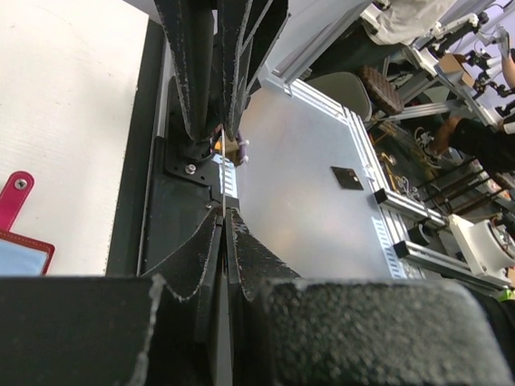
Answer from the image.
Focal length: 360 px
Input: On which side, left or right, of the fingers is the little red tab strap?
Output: left
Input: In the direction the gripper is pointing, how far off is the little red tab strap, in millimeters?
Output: 85 mm
